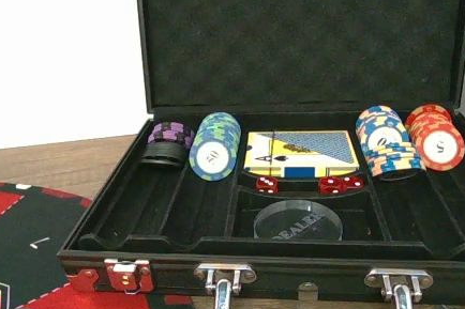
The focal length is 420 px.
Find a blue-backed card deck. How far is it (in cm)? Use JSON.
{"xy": [275, 153], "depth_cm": 35.5}
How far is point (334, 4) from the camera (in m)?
0.373
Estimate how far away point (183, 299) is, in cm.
25.5
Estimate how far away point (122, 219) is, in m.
0.299
